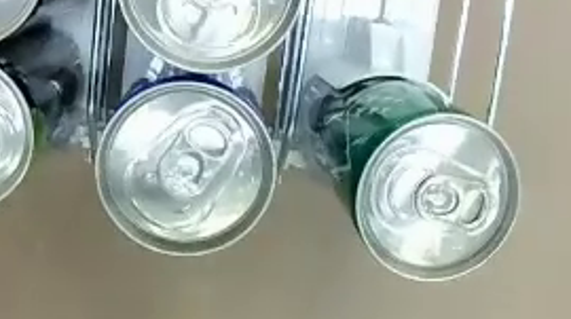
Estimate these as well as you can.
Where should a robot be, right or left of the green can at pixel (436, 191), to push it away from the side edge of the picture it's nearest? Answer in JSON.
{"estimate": "right"}
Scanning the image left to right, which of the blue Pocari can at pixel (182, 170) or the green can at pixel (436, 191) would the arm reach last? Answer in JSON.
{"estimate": "the green can"}
